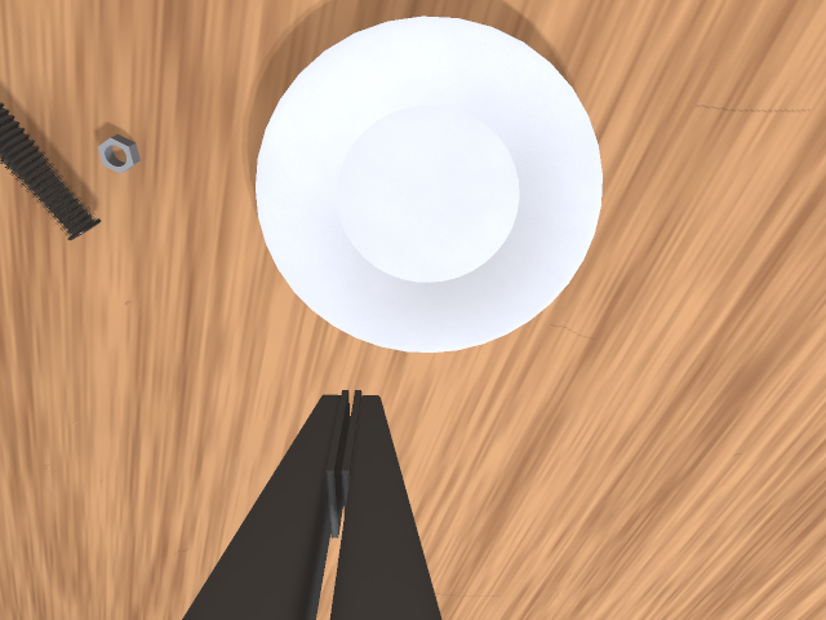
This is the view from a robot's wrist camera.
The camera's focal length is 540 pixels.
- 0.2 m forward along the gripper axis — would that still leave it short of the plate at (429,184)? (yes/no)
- No.
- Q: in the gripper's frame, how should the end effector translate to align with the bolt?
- Left 0.139 m, up 0.009 m.
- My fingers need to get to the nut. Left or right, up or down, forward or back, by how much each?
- Left 0.116 m, up 0.013 m, forward 0.153 m.
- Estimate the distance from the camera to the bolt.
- 0.217 m.
